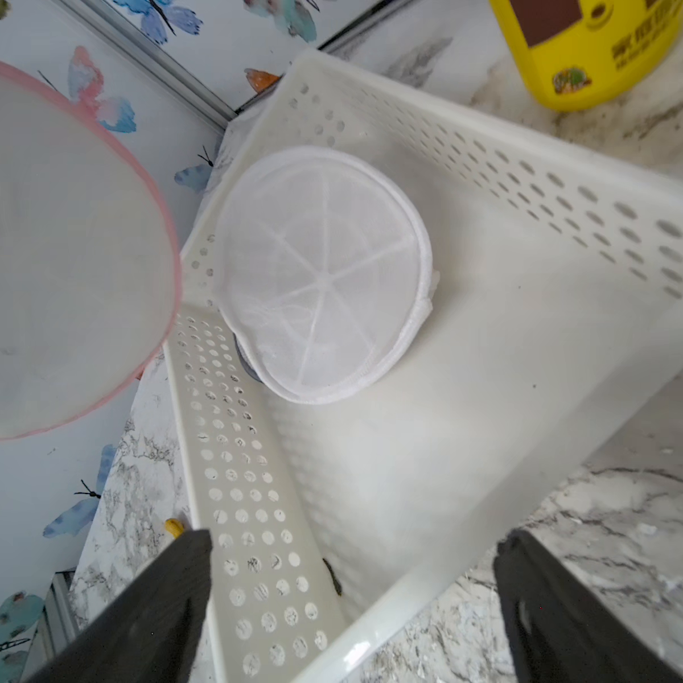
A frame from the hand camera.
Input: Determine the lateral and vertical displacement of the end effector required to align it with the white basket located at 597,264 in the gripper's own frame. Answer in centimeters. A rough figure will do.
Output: 12 cm right / 4 cm up
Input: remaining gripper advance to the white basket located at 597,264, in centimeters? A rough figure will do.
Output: Approx. 12 cm
